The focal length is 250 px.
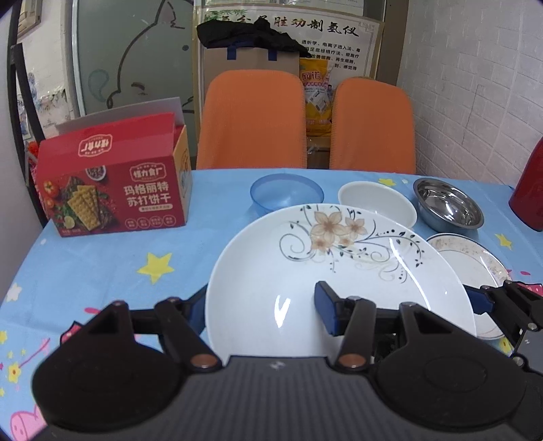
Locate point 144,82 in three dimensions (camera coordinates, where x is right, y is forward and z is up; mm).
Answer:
(-730, 1057, 770)

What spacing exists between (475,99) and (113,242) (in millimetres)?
1104

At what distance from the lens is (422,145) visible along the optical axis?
3.306 ft

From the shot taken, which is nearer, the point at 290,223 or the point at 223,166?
the point at 290,223

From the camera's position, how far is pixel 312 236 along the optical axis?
0.606 feet

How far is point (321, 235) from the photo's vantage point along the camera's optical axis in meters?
0.19

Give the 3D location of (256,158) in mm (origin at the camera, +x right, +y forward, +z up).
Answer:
(-81, 821, 223)

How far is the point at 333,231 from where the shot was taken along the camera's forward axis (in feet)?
0.62

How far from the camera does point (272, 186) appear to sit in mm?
373

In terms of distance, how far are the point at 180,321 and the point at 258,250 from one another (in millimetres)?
89

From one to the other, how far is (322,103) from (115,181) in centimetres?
106.7

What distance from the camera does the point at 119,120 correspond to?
253mm

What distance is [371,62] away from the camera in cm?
107.5

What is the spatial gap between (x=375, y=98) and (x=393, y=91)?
0.325 ft

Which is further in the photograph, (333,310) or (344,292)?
(344,292)

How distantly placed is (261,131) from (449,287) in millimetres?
752

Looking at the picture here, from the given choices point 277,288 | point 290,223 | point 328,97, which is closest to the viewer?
point 277,288

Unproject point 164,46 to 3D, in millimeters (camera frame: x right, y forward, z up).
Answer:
(-591, 951, 915)

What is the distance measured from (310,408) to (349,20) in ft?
4.60

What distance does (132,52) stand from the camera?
927mm

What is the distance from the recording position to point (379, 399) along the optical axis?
0.04 metres

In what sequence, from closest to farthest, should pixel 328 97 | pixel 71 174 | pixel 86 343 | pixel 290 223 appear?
pixel 86 343, pixel 290 223, pixel 71 174, pixel 328 97

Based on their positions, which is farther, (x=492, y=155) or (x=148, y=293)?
(x=492, y=155)
